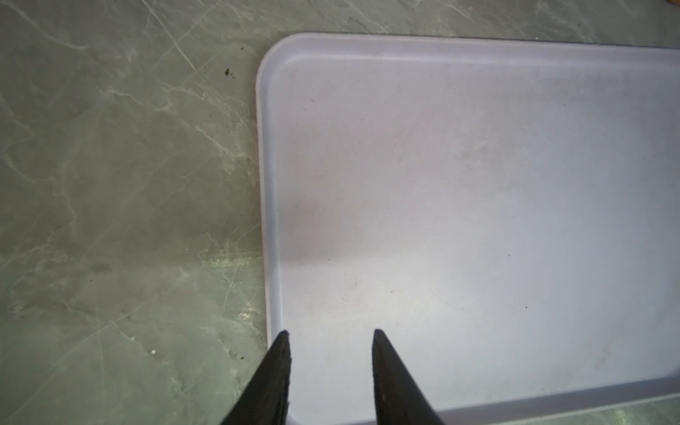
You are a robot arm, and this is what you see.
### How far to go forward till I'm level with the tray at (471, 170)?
Only counting the approach direction, the tray at (471, 170) is forward of the fingertip plane by 11.4 cm.

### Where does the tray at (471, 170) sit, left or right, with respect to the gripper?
To line up with the tray at (471, 170), the gripper must shift right.

